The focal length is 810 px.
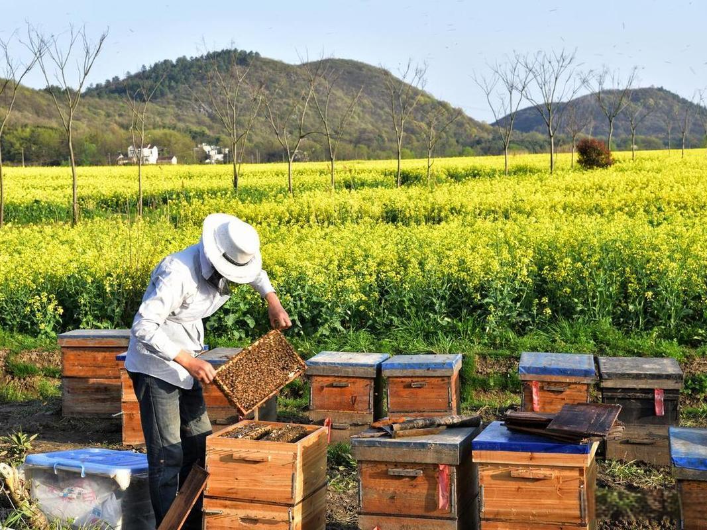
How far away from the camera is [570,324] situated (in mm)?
9283

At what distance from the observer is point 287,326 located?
525 centimetres

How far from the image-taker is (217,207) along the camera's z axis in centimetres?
2288

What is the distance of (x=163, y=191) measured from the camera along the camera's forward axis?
98.5 ft

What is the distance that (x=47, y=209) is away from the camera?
25.5 metres

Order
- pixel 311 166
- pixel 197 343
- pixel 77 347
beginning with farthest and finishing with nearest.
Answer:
pixel 311 166
pixel 77 347
pixel 197 343

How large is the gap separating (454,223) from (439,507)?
35.6 ft

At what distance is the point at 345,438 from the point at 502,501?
258 cm

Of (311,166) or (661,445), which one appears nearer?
(661,445)

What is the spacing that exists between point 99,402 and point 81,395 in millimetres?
195

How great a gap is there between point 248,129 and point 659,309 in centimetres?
2219

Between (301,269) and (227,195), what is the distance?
16.7m

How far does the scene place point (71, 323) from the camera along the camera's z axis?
35.0ft

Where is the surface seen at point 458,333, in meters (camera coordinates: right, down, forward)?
(1.21, 0.79, 9.33)

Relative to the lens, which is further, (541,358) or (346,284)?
(346,284)

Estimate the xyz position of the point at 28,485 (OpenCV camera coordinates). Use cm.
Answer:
(-211, 144, 522)

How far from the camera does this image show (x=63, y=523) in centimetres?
506

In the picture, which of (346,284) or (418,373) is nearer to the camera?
(418,373)

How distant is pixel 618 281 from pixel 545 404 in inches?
141

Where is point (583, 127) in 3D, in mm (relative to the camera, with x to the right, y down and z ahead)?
(13613, -8141, 47815)

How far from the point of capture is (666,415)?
6185 millimetres

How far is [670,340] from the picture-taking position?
8.82 metres

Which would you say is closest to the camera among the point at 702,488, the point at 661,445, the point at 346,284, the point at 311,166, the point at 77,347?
the point at 702,488
